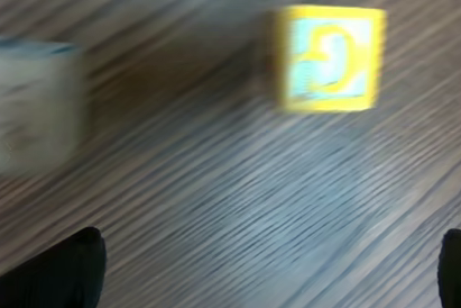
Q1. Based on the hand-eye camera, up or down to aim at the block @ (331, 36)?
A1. Direction: up.

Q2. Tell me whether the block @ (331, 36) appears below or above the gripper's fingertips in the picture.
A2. The block @ (331, 36) appears above the gripper's fingertips in the picture.

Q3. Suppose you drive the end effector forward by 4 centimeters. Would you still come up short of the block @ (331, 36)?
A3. No.

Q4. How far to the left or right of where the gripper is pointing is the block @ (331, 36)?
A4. My estimate is 1.8 centimeters right.

